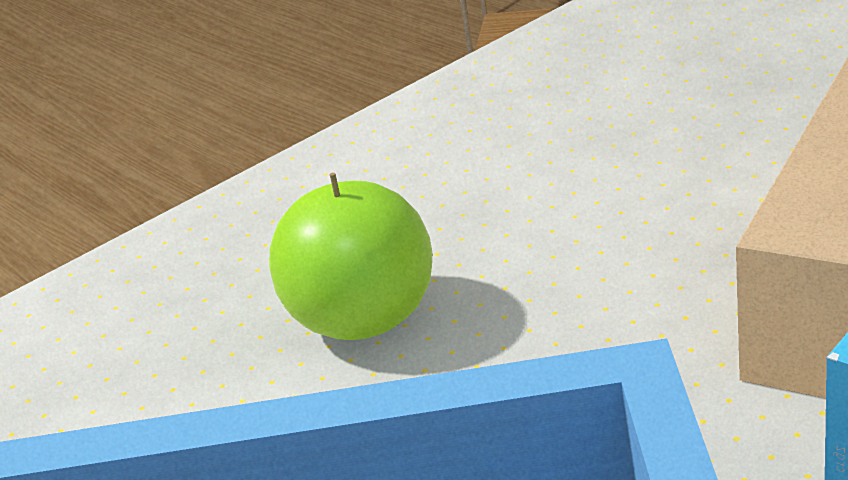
camera to the spot at pixel 490,351 distance pls
Give it in cm.
Answer: 52.9cm
Quick one: depth of the spot at pixel 430,230 in cm?
Answer: 61.3cm
When you look at this picture and think about how far things are from the camera, which would you say is nearer, the spot at pixel 701,323 or the spot at pixel 600,427?
Answer: the spot at pixel 600,427
